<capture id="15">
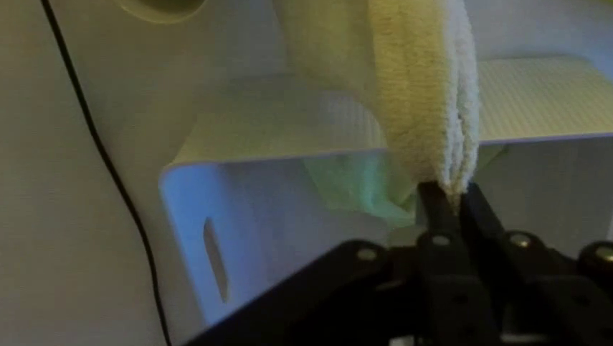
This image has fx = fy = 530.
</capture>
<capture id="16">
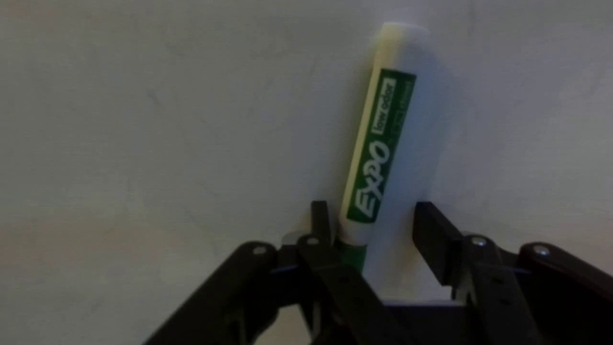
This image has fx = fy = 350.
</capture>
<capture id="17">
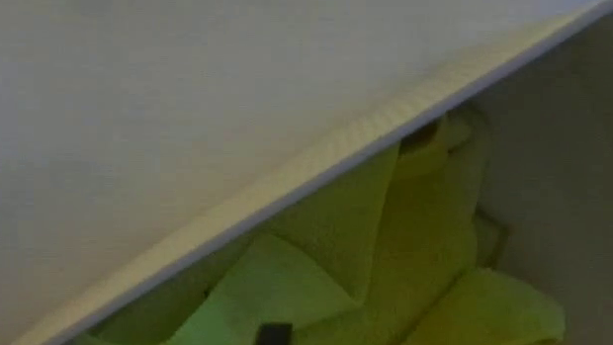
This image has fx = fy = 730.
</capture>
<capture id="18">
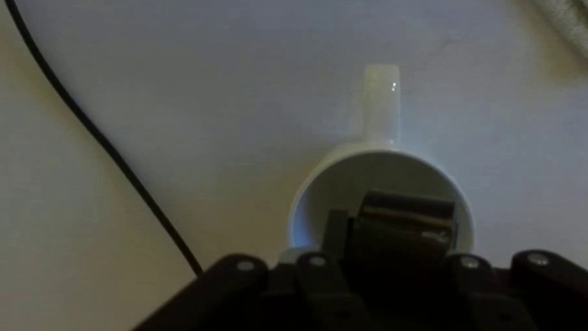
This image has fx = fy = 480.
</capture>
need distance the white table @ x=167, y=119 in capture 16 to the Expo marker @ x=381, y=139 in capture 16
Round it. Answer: 4 in
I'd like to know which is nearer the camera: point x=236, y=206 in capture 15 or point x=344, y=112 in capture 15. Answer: Point x=344, y=112 in capture 15
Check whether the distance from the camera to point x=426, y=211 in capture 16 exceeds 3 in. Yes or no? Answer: Yes
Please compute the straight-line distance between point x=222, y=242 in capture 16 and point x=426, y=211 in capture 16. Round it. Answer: 4 in
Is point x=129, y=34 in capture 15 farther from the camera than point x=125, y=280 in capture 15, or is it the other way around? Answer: Point x=125, y=280 in capture 15
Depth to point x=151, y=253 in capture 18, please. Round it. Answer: 14 in
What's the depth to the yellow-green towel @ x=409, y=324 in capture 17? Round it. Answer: 15 in
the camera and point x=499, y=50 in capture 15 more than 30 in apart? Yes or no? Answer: No
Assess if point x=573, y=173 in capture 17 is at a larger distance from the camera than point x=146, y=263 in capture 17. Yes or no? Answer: Yes
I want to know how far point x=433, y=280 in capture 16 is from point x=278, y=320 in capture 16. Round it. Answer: 3 in
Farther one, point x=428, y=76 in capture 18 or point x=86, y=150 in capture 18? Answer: Point x=86, y=150 in capture 18
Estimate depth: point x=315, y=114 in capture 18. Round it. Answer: 12 in
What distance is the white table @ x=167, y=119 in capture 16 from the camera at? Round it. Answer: 6 in
